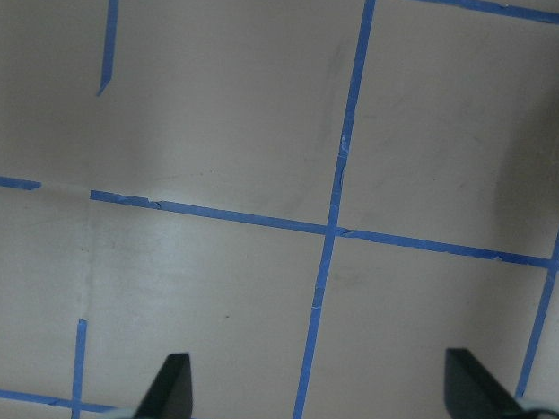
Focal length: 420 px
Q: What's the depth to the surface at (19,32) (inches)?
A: 15.9 inches.
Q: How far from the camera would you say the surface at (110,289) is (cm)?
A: 44.1 centimeters.
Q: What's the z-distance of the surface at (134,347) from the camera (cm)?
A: 45.1 centimeters.
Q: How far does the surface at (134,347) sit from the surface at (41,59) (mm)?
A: 307 millimeters.
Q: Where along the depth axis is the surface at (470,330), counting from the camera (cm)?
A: 44.0 centimeters.
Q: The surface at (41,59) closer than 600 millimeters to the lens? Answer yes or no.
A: Yes.
